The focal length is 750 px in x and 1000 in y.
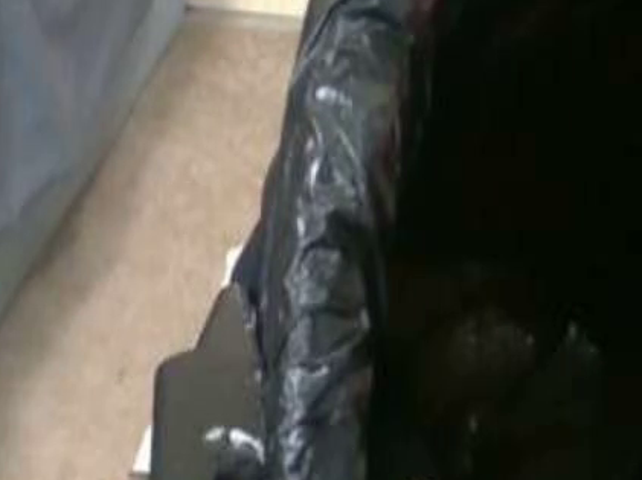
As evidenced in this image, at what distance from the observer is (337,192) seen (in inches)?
4.30

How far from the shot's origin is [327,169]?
0.109 m

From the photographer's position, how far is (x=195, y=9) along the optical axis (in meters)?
1.059

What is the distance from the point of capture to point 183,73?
966 millimetres

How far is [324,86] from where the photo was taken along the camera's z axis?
0.116m

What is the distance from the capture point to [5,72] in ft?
1.886

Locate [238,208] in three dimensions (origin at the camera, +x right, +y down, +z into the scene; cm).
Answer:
(-8.6, -2.3, 79.5)

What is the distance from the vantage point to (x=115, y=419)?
24.06 inches

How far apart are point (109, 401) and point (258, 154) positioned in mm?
308

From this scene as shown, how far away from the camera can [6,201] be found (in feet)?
1.914

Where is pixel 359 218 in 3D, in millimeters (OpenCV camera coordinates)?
(5, -2, 110)

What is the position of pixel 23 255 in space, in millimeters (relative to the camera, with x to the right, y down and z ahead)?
(-283, 10, 698)

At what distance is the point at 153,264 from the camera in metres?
0.737
